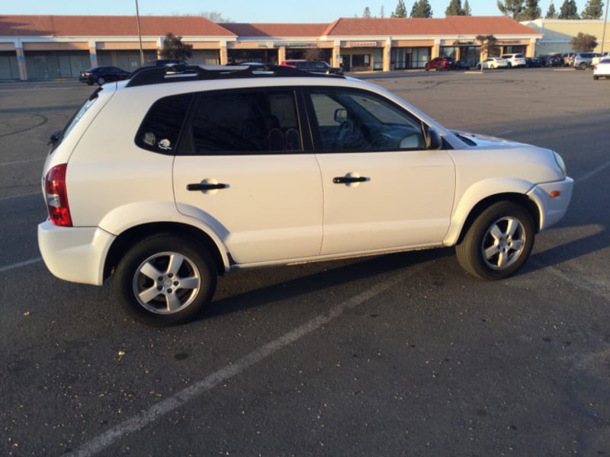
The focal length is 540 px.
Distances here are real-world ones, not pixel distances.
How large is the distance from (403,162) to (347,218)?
67 centimetres

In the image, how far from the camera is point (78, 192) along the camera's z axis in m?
3.81

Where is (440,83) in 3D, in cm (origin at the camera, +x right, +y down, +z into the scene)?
(943, -1012, 3759)

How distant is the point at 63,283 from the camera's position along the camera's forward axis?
5070 millimetres

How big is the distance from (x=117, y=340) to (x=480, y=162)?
3.34m

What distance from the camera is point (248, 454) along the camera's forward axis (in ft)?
9.43

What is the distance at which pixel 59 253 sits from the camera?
12.9 ft

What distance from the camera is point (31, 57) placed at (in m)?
59.4

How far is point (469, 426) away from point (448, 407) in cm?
19

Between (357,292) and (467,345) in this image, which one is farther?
(357,292)

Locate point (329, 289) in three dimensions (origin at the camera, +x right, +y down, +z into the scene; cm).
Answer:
(23, 55, 493)

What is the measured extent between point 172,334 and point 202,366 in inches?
22.4

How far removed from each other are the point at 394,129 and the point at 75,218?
2763mm

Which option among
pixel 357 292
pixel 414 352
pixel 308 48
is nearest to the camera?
pixel 414 352

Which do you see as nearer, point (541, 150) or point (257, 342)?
point (257, 342)

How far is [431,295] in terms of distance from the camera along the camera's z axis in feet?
15.6

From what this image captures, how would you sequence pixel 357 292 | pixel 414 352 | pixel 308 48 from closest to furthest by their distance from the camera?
pixel 414 352 < pixel 357 292 < pixel 308 48

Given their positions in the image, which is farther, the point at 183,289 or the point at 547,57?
the point at 547,57

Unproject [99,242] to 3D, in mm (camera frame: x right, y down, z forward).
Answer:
(-1492, 102, 3920)

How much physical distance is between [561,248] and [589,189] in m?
2.85

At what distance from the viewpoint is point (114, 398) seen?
337 cm

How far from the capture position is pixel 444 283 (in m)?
5.02

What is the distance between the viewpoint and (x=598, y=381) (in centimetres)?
348
